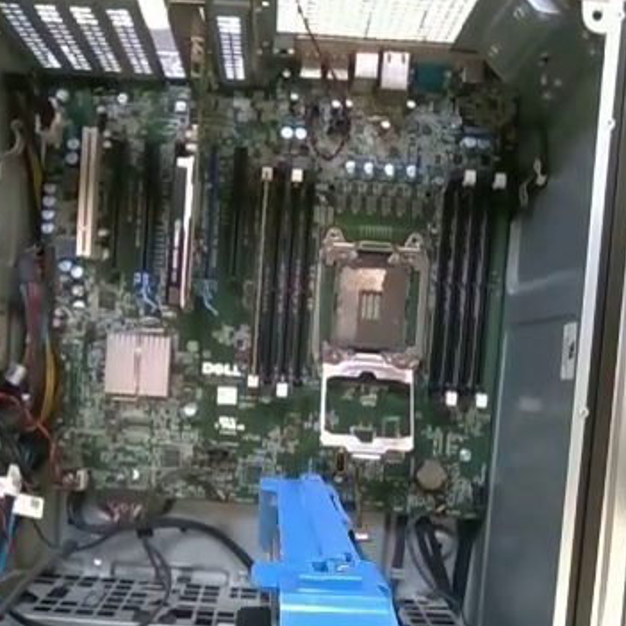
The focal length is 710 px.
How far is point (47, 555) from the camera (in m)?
0.508
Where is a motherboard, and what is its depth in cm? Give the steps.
Location: (280, 257)
Endpoints: (56, 267), (502, 297)
Span in the image = √((502 - 56)² + (297 - 267)²) = 447 px
Physical span ≈ 31.3 cm
Depth = focal length × physical span / span in the image = 710 × 31.3 / 447 = 49.7 cm
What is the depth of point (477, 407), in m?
0.499
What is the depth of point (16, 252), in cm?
47.0
